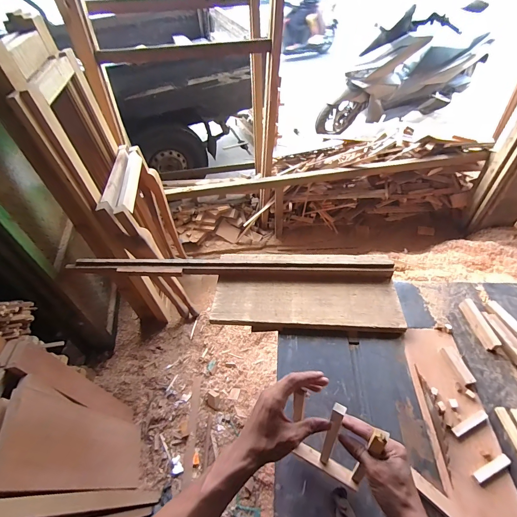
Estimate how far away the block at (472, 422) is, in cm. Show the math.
Endpoints: (454, 434), (486, 413)
Physical span ≈ 8.3 cm
Span in the image = √((486 - 454)² + (434 - 413)²) = 38 px
Focal length ≈ 300 px
Depth = focal length × physical span / span in the image = 300 × 8.3 / 38 = 65.5 cm
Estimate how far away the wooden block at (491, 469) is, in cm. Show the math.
Endpoints: (475, 480), (508, 458)
Physical span ≈ 7.9 cm
Span in the image = √((508 - 475)² + (480 - 458)²) = 40 px
Depth = focal length × physical span / span in the image = 300 × 7.9 / 40 = 59.2 cm
